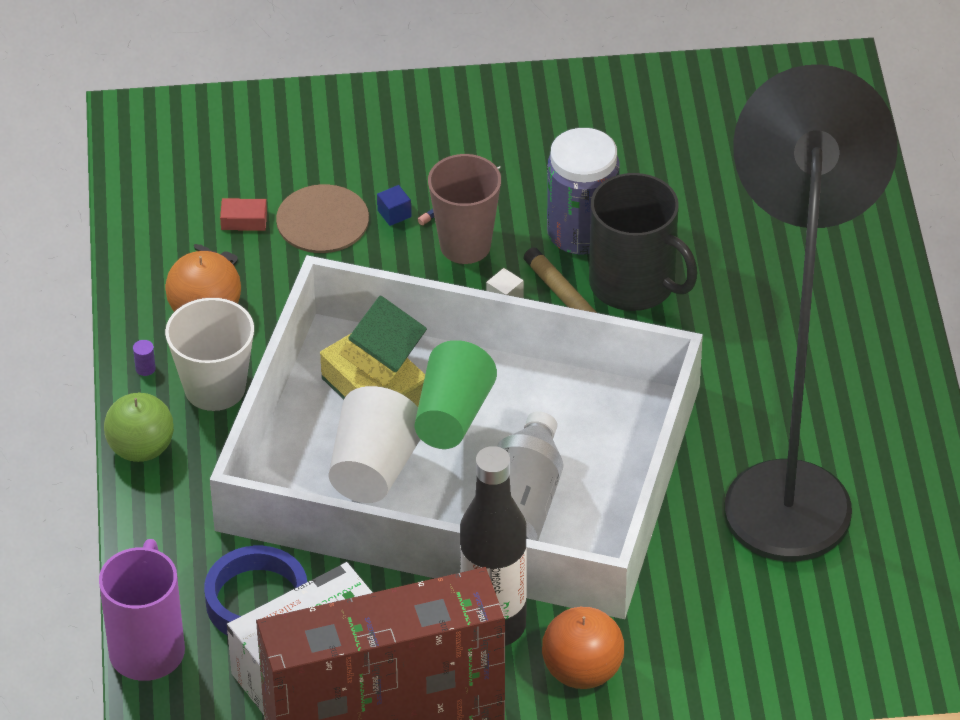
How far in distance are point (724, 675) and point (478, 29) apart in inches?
70.43

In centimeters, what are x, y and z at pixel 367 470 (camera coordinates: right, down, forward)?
(-10.5, 10.3, 337.3)

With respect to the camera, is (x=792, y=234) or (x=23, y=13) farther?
(x=23, y=13)

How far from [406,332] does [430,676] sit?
469 millimetres

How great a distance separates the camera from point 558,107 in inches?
149.34

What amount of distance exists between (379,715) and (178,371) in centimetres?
48.4

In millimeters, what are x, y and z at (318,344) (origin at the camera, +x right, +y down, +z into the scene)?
(-160, -15, 3564)

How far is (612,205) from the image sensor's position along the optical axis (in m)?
3.60

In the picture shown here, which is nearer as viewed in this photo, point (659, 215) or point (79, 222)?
point (659, 215)

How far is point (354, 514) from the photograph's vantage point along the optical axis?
333.1cm

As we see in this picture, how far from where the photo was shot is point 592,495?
3431 millimetres

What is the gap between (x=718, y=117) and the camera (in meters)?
3.78

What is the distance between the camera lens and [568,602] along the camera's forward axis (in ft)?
10.95

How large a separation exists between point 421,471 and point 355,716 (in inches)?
14.34

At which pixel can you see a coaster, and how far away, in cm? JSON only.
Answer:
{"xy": [322, 218], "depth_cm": 368.0}

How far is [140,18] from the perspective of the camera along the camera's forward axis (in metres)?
4.92

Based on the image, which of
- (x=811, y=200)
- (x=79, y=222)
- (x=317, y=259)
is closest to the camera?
(x=811, y=200)

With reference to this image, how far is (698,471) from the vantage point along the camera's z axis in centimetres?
345.4
